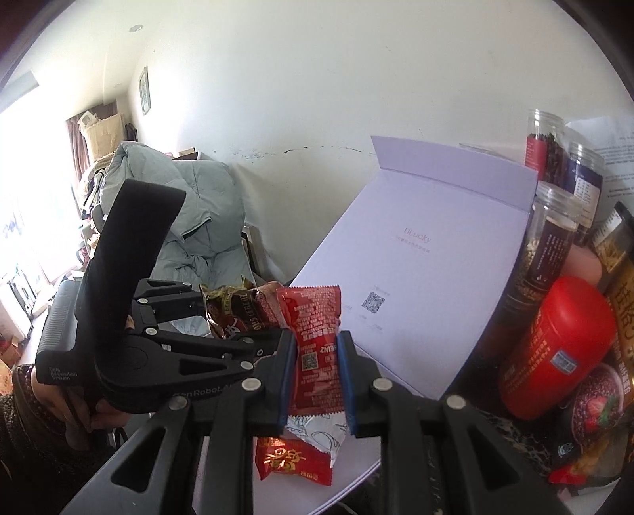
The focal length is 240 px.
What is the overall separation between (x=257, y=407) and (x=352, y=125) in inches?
19.36

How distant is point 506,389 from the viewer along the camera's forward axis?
193mm

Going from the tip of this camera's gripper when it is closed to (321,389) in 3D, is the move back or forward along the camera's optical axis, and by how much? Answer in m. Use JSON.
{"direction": "back", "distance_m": 0.024}

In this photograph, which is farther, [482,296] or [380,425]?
[482,296]

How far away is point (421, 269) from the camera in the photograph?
0.234 meters

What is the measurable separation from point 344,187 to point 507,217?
1.203ft

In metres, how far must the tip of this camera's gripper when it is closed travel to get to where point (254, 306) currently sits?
0.059

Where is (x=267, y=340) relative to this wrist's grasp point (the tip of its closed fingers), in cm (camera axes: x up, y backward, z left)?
(-1.0, -3.7, 3.5)

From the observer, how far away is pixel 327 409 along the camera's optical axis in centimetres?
10.4

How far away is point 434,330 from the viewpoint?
0.202 meters

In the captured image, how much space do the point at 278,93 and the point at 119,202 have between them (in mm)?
597

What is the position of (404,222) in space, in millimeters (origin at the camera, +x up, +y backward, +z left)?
(61, -269, -106)

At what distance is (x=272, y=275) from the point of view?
94.0cm

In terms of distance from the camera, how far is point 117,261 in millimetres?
72

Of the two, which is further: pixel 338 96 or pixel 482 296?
pixel 338 96

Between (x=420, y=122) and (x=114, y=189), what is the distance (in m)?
0.814

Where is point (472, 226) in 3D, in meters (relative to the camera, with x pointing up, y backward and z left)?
(0.052, -0.221, -0.171)

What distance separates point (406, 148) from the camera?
267mm

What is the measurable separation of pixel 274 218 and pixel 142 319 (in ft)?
2.184

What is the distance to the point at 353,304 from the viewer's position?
260mm

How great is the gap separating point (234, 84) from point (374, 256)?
2.330 ft

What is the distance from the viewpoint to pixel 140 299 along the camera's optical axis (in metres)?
0.138

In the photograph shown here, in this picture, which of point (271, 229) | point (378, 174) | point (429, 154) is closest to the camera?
point (429, 154)

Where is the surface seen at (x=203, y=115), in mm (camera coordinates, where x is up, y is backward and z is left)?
(639, -755, 449)

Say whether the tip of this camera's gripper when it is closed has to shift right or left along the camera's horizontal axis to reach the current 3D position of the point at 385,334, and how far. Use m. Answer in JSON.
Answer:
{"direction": "right", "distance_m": 0.068}

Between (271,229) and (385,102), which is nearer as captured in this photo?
(385,102)

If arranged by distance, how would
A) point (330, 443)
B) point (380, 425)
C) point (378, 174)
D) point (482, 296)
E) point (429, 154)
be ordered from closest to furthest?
point (380, 425), point (330, 443), point (482, 296), point (429, 154), point (378, 174)
